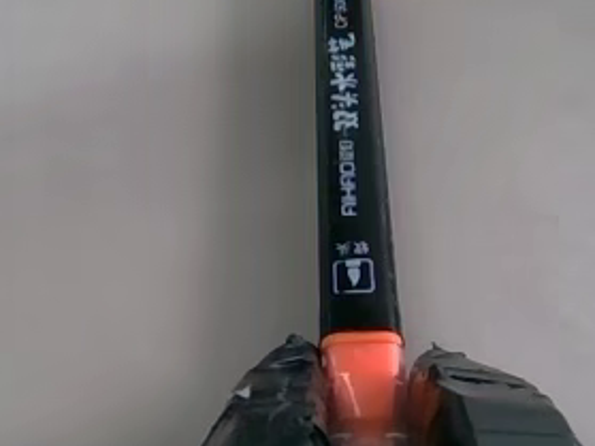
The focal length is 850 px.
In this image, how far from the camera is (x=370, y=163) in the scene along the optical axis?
115 mm

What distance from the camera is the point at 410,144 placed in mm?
136

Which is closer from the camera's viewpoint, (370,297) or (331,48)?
(370,297)

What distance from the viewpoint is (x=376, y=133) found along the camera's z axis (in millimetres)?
120

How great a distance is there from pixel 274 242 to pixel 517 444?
59 mm

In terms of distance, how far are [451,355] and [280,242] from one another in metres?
0.036

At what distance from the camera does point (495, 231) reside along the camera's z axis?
0.126 meters

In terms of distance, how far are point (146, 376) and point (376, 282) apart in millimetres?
33

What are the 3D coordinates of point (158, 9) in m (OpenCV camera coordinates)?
(-0.025, -0.038, 0.154)

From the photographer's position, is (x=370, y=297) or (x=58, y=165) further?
(x=58, y=165)

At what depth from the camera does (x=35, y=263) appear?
0.391 feet

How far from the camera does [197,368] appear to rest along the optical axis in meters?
0.111

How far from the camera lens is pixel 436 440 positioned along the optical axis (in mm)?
78

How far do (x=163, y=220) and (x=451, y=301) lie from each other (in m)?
0.043

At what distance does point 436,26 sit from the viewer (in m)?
0.153

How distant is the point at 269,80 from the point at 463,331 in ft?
0.180

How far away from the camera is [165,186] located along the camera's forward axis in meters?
0.129

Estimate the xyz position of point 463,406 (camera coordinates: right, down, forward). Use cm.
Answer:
(1.6, 1.7, 7.8)

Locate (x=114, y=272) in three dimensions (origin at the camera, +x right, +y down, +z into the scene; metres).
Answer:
(-0.026, 0.007, 0.119)
